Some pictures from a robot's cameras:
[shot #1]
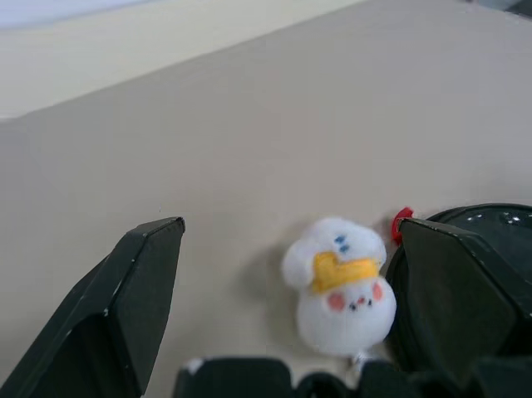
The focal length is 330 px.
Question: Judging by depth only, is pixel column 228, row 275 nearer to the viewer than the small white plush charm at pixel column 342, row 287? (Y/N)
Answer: N

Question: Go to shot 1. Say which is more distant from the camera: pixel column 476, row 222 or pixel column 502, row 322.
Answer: pixel column 476, row 222

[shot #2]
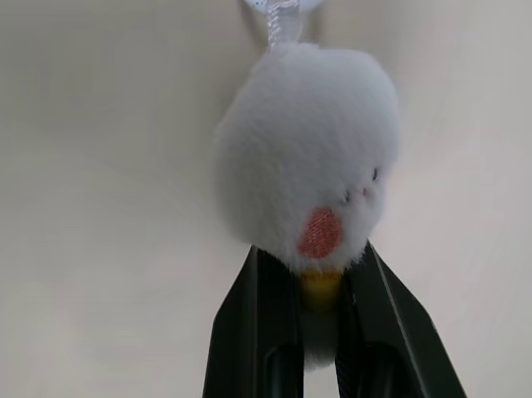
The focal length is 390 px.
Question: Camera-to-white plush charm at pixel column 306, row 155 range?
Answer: 2.5 inches

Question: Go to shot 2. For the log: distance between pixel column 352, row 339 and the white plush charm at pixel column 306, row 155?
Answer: 1.2 inches

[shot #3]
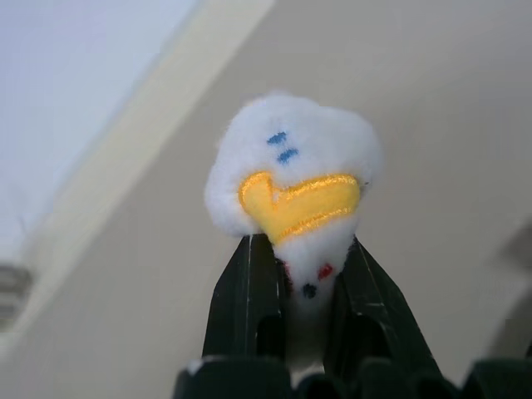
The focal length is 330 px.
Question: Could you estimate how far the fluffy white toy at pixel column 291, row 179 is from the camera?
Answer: 2.8 inches

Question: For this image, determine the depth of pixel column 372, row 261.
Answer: 2.9 inches

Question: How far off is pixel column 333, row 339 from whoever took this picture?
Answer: 2.7 inches

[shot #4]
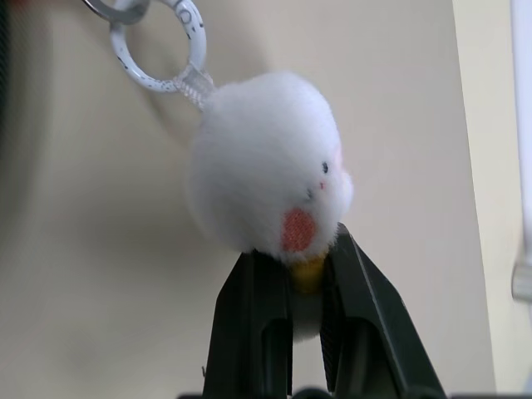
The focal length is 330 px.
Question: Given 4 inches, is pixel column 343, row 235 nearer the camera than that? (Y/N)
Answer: Y

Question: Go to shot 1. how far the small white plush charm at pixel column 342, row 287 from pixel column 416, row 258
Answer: 3.0 inches

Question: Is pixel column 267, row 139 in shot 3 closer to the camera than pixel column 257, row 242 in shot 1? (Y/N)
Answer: Y

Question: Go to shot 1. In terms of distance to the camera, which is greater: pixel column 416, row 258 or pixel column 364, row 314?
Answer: pixel column 364, row 314

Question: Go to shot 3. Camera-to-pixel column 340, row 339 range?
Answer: 2.5 inches

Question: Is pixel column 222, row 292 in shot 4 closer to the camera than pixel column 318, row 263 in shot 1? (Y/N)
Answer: Y

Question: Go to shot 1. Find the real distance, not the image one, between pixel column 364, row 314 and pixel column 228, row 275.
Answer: 3.2 inches

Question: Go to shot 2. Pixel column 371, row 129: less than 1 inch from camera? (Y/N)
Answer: N

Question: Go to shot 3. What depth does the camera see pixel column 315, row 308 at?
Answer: 2.8 inches

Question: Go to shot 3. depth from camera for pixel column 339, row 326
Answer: 2.6 inches

